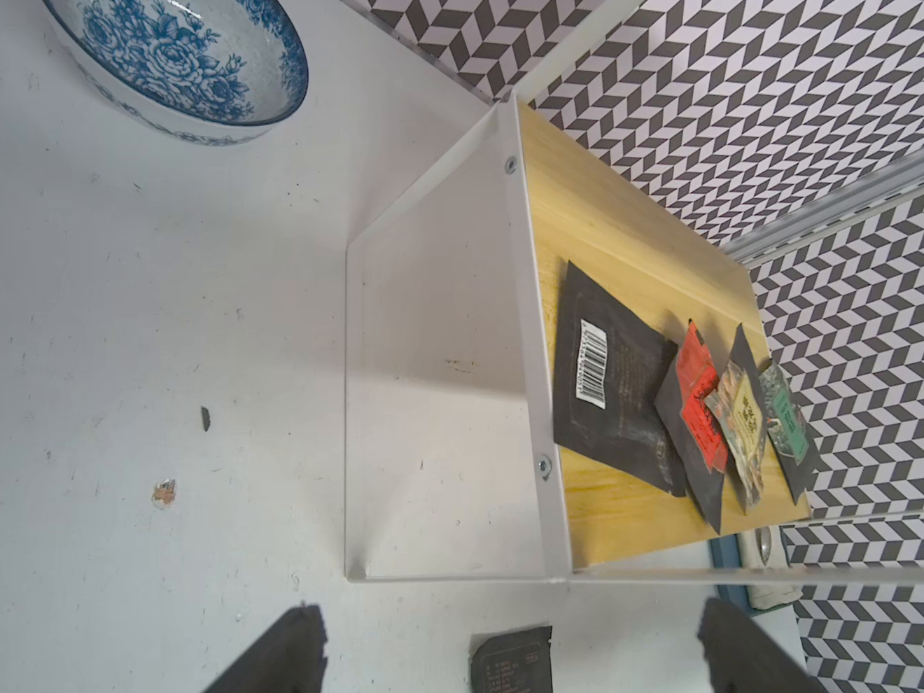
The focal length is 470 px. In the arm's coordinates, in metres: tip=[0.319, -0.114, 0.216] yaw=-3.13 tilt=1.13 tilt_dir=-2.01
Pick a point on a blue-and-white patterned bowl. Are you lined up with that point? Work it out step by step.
Blue-and-white patterned bowl: at (174, 28)
Going straight down, the gripper lands at: (204, 604)
Gap right in the image ~ -0.095 m
Gap up in the image ~ 0.273 m
Image right, in the arm's axes = (cos(yaw), sin(yaw)) = (cos(-3.13), sin(-3.13)) = (-1.000, -0.012)
Image up, in the arm's axes = (-sin(yaw), cos(yaw)) = (0.012, -1.000)
Move = gap right * image right + gap up * image up = -0.095 * (-1.000, -0.012) + 0.273 * (0.012, -1.000) = (0.098, -0.272) m
New position = tip + move = (0.319, -0.114) + (0.098, -0.272) = (0.417, -0.386) m
Distance to move = sqrt(0.098**2 + (-0.272)**2) = 0.289 m
Lined up (within 0.02 m)? 0.289 >= 0.02, so no
